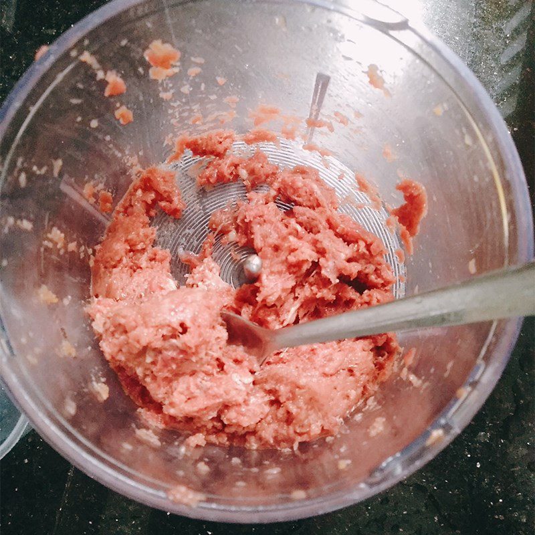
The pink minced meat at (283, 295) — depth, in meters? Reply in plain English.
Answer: The pink minced meat at (283, 295) appears at a camera distance of 0.277 m.
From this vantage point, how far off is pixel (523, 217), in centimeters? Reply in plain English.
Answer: In this image, the depth of pixel (523, 217) is roughly 23.2 cm.
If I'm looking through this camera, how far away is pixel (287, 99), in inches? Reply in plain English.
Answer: Pixel (287, 99) is at a depth of 11.0 in.
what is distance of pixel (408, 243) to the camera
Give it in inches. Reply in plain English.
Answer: Seen from the camera, pixel (408, 243) lies at a depth of 11.0 in.
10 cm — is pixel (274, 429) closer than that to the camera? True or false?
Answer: false
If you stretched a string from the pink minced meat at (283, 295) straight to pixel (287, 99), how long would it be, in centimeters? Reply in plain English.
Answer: The Euclidean distance from the pink minced meat at (283, 295) to pixel (287, 99) measures 7.1 cm.
